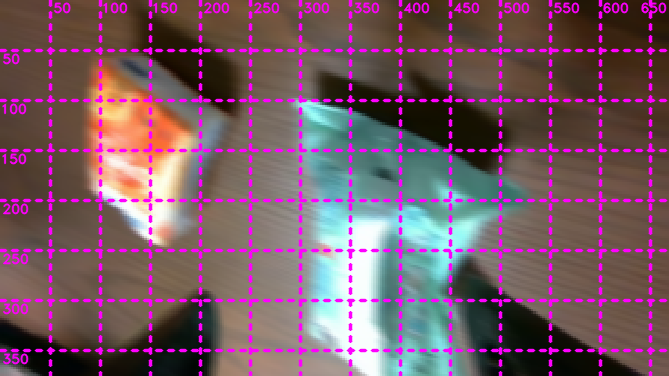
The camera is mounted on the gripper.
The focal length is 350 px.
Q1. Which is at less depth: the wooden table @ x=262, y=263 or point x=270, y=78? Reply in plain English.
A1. I'd say point x=270, y=78.

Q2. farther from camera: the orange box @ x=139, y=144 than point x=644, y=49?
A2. Yes

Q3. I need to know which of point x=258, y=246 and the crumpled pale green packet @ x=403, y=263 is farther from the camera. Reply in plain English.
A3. Point x=258, y=246 sits farther back.

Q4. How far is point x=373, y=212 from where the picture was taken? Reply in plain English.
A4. Somewhere near 0.107 m.

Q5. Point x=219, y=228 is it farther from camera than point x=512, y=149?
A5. Yes

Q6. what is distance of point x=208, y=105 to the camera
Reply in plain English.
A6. Close to 0.147 m.

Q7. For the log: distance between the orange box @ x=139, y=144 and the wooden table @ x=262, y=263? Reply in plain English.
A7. Close to 0.095 m.

